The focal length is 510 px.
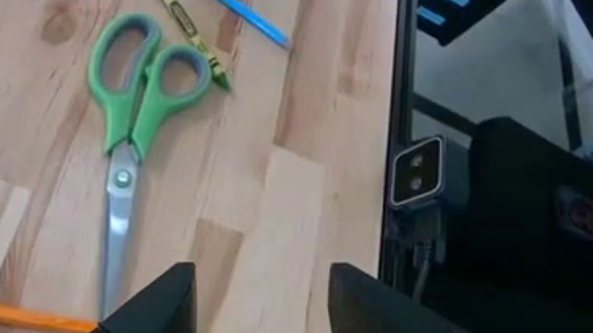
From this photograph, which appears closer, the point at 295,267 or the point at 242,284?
the point at 242,284

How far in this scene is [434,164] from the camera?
356mm

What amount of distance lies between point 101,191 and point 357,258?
0.17 m

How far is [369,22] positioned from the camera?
1.506 ft

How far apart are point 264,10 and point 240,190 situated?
0.15 m

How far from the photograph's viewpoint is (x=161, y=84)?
0.32 m

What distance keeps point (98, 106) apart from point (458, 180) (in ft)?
0.77

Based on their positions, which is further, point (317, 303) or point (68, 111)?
point (317, 303)

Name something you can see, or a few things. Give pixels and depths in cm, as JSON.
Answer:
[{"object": "orange pencil", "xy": [41, 319], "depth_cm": 23.2}, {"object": "green crayon", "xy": [191, 30], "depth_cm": 35.4}]

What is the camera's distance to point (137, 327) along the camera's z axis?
0.233ft

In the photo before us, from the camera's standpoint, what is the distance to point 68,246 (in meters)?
0.26

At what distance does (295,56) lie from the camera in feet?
1.31

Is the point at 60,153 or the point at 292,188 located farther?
the point at 292,188

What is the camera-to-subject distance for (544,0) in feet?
8.71

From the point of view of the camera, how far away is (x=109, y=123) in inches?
11.49

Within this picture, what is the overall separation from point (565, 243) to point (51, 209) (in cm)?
69.4

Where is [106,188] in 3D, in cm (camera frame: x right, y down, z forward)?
(-10.9, 1.2, 28.1)

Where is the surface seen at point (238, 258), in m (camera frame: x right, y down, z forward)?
(-0.035, 0.056, 0.307)
